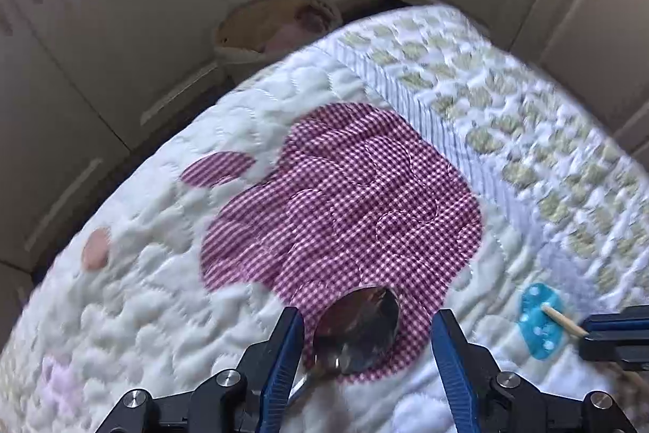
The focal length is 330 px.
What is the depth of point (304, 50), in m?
0.18
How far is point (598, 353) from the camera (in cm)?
12.1
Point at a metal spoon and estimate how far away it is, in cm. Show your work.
Position in the image: (357, 329)
Edge pixels: (324, 312), (352, 374)
Size in pixels = √((352 − 324)² + (374 − 312)²) = 68 px
Physical size ≈ 2.8 cm
Distance = focal length × physical size ÷ size in pixels = 330 × 2.8 ÷ 68 = 13.6 cm
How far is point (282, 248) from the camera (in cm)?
13.9
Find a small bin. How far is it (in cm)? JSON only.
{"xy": [259, 32], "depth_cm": 61.1}
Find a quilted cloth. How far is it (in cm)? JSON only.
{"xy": [401, 154], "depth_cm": 15.8}
